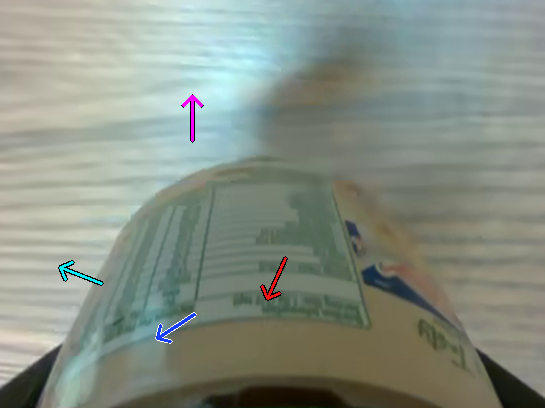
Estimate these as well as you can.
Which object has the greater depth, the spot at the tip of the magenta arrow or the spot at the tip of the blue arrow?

The spot at the tip of the magenta arrow.

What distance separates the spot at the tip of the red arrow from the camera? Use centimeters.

Roughly 6.7 cm.

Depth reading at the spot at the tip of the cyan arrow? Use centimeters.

Roughly 22.3 cm.

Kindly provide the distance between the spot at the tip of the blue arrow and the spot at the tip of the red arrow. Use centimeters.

Roughly 1.5 cm.

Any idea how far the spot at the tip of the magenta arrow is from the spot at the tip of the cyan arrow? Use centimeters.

Roughly 9.7 cm.

